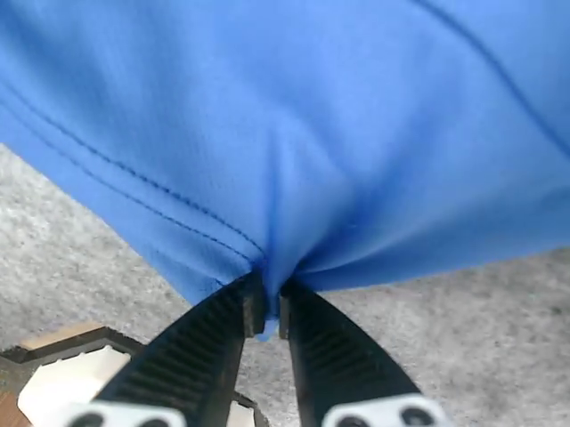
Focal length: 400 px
Estimate how far from the lens the spot at (94, 334) is.

16.1 centimetres

How far from the camera would you say the spot at (14, 327) is?

16.8 centimetres

Estimate how far the spot at (94, 334) lies from the spot at (352, 334) in the physical scene.

11.2 centimetres

Next: the spot at (291, 288) or the spot at (300, 348), which is closer to the camera?

the spot at (300, 348)

Estimate depth: the spot at (352, 334).

9.8 centimetres

Let me know the depth of the spot at (542, 284).

10.8 centimetres

